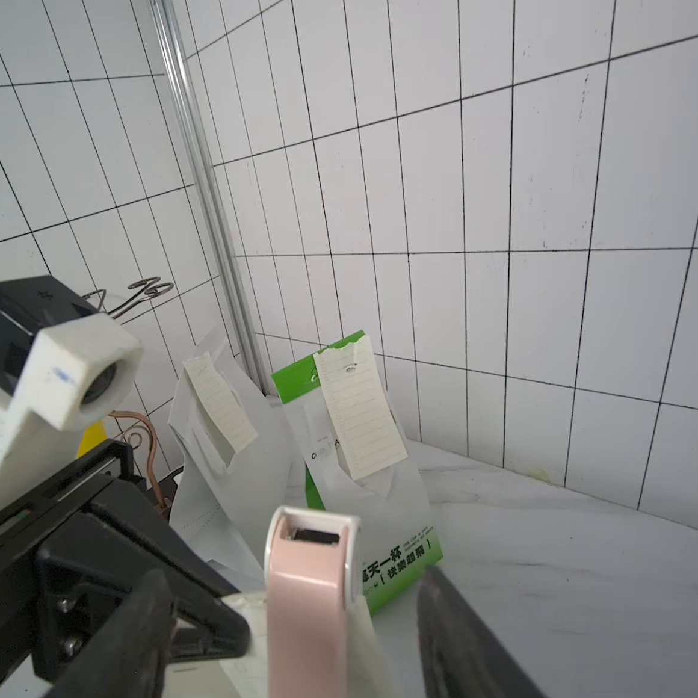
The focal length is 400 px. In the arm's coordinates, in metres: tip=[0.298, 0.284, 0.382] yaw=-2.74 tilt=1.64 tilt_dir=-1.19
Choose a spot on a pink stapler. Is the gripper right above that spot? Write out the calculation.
Pink stapler: at (307, 612)
Spot straight below the gripper: below the picture
Gap right in the picture ≈ 0.000 m
Gap up in the picture ≈ 0.014 m
Picture right, in the arm's axes = (cos(yaw), sin(yaw)) = (cos(-2.74), sin(-2.74)) = (-0.920, -0.391)
Picture up, in the arm's axes = (-sin(yaw), cos(yaw)) = (0.391, -0.920)
Move = gap right * picture right + gap up * picture up = 0.000 * (-0.920, -0.391) + 0.014 * (0.391, -0.920) = (0.005, -0.013) m
Goal = tip + move = (0.298, 0.284) + (0.005, -0.013) = (0.303, 0.271) m
Length of the move = sqrt(0.005^2 + (-0.013)^2) = 0.014 m
Lined up (within 0.02 m)? 0.014 < 0.02, so yes
